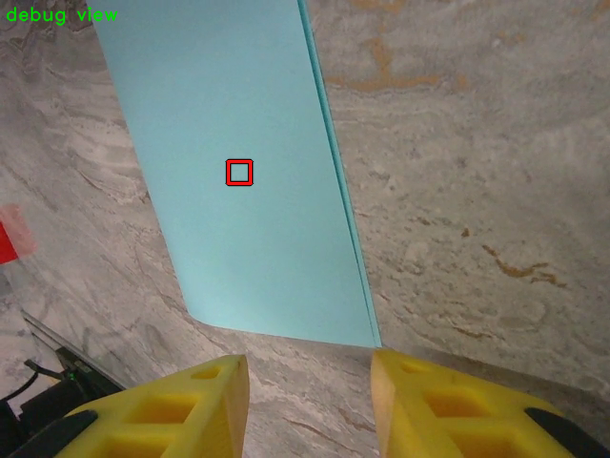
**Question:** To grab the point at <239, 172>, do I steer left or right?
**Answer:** Left.

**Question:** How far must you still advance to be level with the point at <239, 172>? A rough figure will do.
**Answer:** 48 mm.

